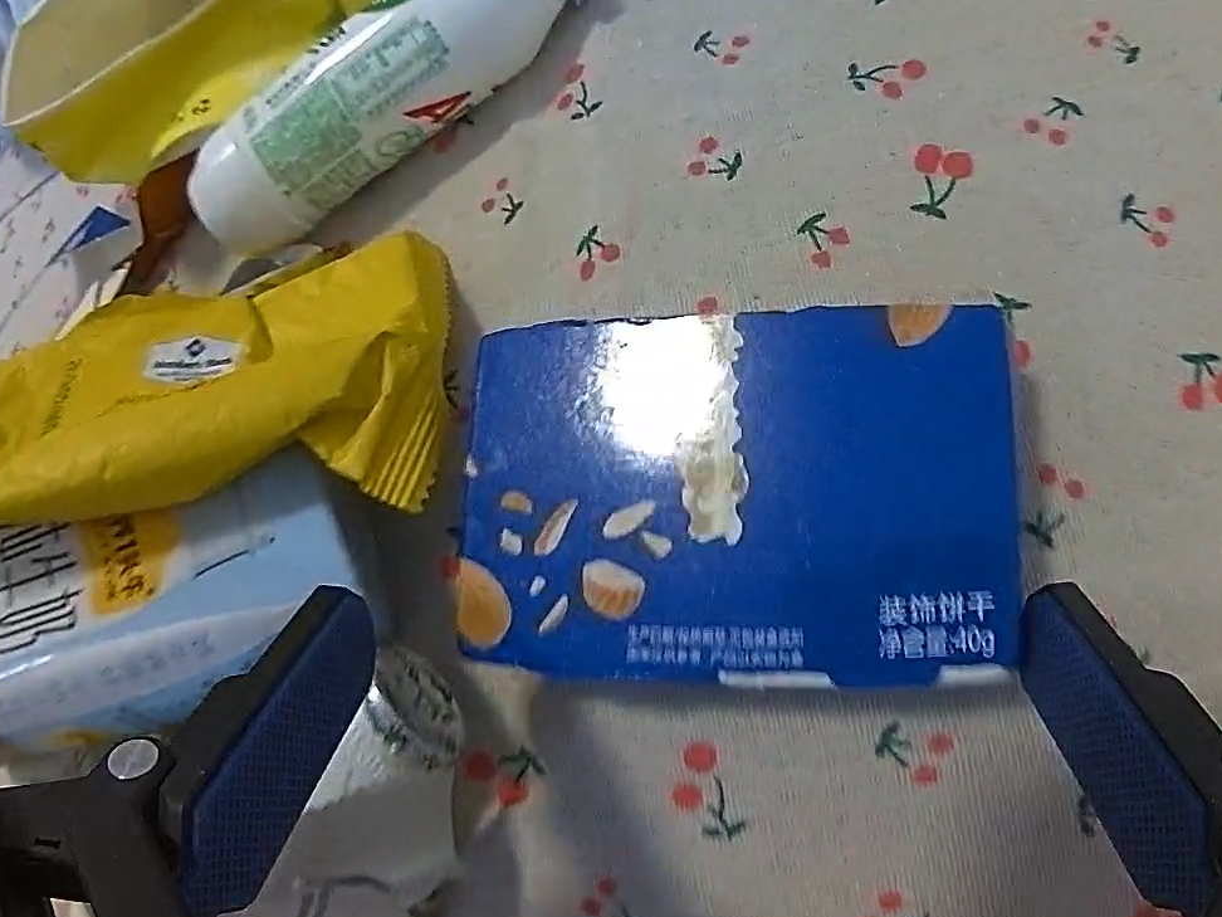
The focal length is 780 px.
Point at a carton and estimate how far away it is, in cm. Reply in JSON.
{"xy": [117, 620], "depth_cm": 10.6}
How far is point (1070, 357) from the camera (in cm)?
13.3
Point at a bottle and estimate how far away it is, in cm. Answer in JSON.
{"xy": [375, 92], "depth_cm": 16.5}
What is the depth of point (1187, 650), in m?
0.11
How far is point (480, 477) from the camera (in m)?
0.13
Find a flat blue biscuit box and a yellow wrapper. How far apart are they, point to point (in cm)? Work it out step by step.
Flat blue biscuit box: pixel (746, 488), depth ~ 11.6 cm
Yellow wrapper: pixel (205, 388), depth ~ 12.1 cm
Gap in the image plane ~ 9.9 cm
Depth gap = 12.1 - 11.6 = 0.5 cm
Total distance = sqrt(gap in the image plane**2 + depth gap**2) = sqrt(9.9**2 + 0.5**2) = 9.9 cm
